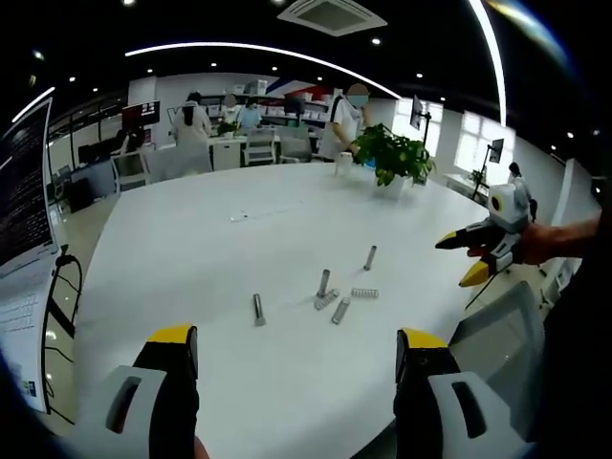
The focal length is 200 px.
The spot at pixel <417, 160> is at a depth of 27.8 inches.
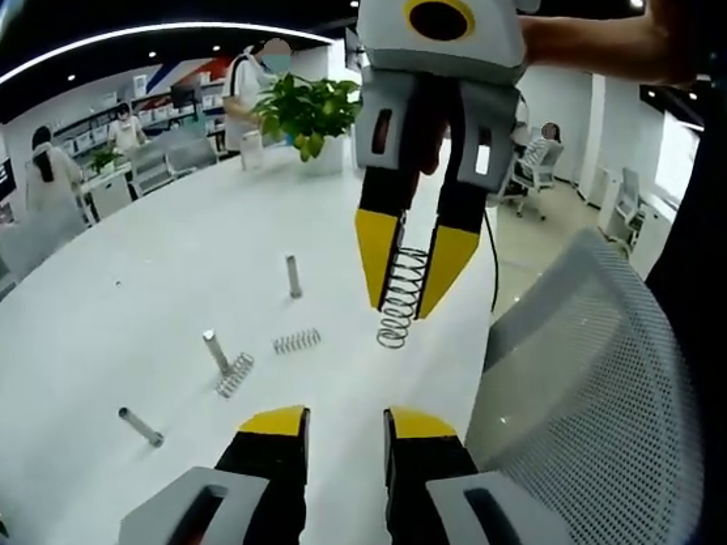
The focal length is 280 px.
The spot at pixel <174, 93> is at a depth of 102.0 inches.
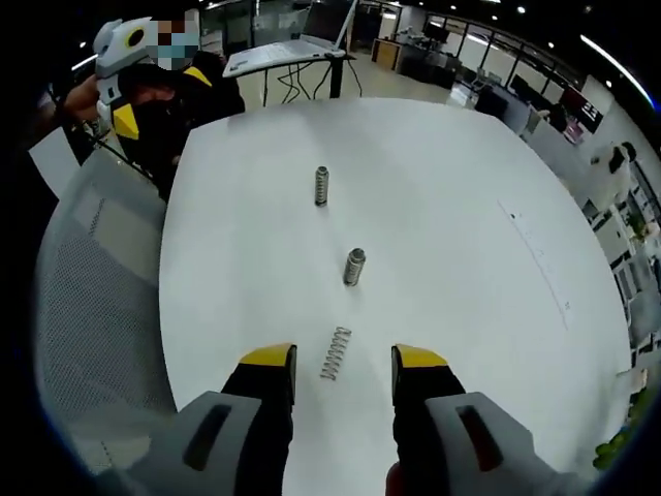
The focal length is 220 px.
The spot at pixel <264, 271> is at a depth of 9.1 inches.
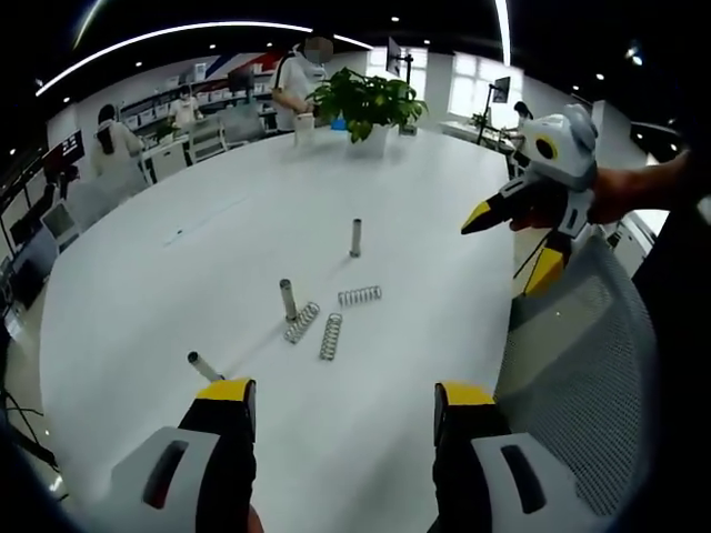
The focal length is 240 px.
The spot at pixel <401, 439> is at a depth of 6.6 inches.
